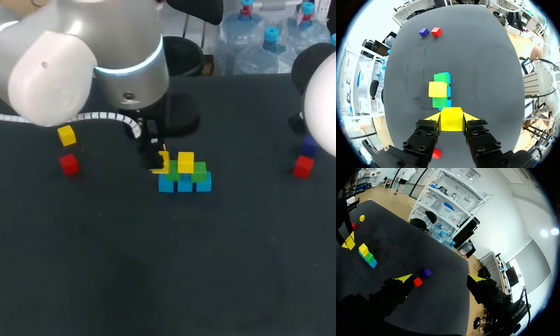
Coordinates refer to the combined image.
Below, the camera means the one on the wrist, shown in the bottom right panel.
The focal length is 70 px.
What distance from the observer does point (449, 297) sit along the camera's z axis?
334 millimetres

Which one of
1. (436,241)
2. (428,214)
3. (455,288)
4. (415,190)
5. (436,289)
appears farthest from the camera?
(415,190)

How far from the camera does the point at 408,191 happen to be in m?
2.368

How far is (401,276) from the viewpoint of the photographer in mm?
263

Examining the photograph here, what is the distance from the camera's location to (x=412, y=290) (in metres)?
0.258

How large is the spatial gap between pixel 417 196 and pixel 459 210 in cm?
237.4

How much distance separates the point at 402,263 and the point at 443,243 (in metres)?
1.065

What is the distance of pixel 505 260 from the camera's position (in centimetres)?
226.1

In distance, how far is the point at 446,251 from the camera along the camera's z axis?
21.76 inches

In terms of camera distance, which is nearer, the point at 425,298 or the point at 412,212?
the point at 425,298

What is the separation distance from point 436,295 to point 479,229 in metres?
2.149

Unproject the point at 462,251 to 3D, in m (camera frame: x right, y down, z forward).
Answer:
(0.533, 0.046, 2.012)

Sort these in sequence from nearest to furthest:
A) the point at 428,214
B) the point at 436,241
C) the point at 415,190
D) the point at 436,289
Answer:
1. the point at 436,289
2. the point at 436,241
3. the point at 428,214
4. the point at 415,190

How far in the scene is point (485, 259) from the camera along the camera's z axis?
2.545 m

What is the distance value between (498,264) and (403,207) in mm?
3366

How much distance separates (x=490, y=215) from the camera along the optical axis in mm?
1616

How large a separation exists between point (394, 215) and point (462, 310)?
30.98 inches

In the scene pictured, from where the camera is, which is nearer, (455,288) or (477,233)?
(455,288)

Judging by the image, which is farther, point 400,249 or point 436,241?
point 436,241

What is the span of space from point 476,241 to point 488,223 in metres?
0.739

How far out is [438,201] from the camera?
152.6cm

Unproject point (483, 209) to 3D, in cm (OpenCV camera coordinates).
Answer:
(112.0, -109.7, 158.3)

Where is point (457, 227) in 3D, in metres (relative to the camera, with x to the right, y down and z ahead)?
(0.340, -0.511, 1.603)
